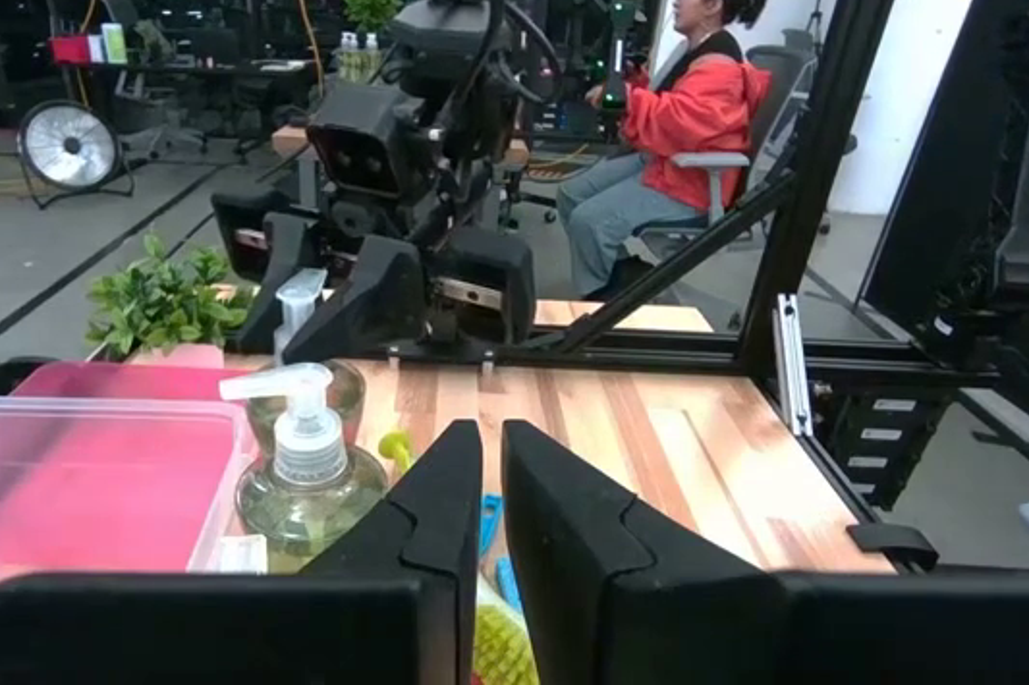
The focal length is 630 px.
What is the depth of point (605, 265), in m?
1.97
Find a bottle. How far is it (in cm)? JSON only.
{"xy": [309, 491], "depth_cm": 23.1}
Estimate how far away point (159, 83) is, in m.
3.63
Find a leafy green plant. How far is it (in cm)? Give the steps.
Position in the image: (159, 309)
Edges: (161, 242), (173, 348)
Apparent span = sqrt((173 - 161)^2 + (348 - 242)^2) = 107 px
Real span: about 9.8 cm
Distance from the camera = focal length * real span / apparent span = 630 * 9.8 / 107 = 57.7 cm
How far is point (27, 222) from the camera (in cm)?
331.6
